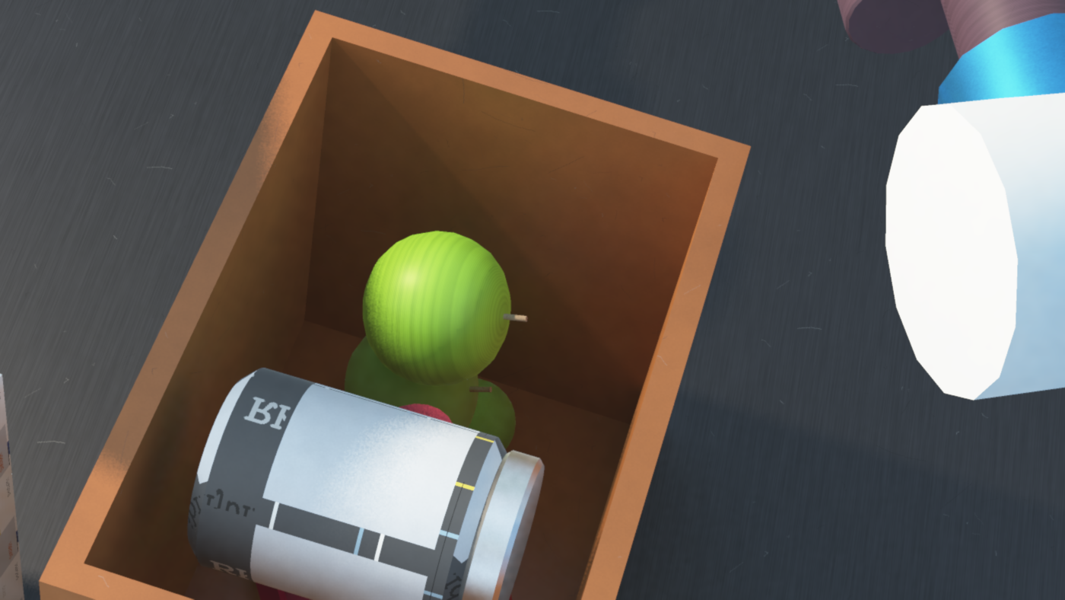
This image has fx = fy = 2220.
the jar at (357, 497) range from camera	827 mm
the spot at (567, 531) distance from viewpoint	1091 mm
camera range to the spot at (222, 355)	946 mm
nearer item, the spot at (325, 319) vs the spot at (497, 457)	the spot at (497, 457)
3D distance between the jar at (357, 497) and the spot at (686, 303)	169 mm
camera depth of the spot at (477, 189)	1020 mm
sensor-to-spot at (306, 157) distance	997 mm
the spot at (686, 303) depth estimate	910 mm
